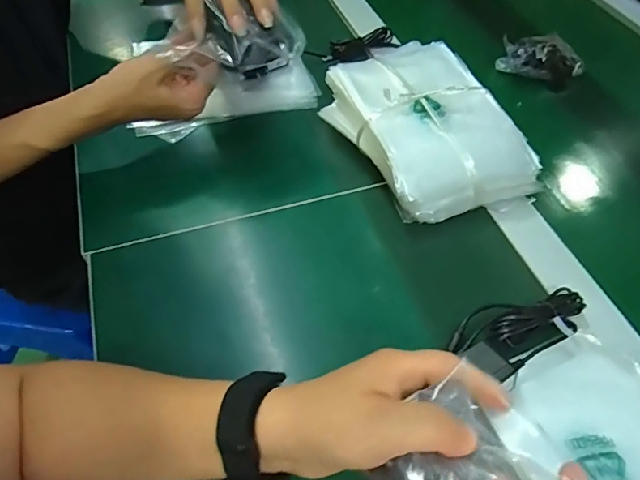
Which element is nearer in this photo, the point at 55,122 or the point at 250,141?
the point at 55,122

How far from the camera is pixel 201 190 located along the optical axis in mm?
486

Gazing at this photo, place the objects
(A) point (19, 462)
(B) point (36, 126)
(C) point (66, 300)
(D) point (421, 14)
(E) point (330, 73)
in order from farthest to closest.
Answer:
(D) point (421, 14) > (C) point (66, 300) > (E) point (330, 73) > (B) point (36, 126) > (A) point (19, 462)

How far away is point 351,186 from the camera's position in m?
0.499

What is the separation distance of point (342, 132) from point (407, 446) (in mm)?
366

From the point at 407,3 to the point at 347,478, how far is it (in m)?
1.542

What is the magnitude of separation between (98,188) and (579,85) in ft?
2.203

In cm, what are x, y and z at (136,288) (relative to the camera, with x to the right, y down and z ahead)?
(-17.6, 4.6, 43.5)

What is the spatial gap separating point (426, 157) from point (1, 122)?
403mm

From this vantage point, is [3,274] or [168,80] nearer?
[168,80]

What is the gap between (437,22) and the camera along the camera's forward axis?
5.283ft

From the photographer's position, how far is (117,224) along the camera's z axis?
45.8 cm

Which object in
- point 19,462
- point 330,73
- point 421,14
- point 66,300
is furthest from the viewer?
point 421,14

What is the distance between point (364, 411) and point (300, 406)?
0.112 feet

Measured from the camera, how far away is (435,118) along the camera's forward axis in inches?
18.92

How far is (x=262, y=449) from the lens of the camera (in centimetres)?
23.6

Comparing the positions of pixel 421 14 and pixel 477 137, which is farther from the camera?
pixel 421 14

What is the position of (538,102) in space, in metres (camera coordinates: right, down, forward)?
(0.338, -0.212, 0.704)

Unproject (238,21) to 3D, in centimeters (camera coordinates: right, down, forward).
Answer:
(-7.7, -20.7, 43.2)

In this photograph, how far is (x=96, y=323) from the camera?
420 millimetres

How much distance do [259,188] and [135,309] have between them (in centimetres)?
17.3

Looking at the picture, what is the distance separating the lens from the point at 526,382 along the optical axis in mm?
357

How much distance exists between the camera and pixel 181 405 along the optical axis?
0.901 ft
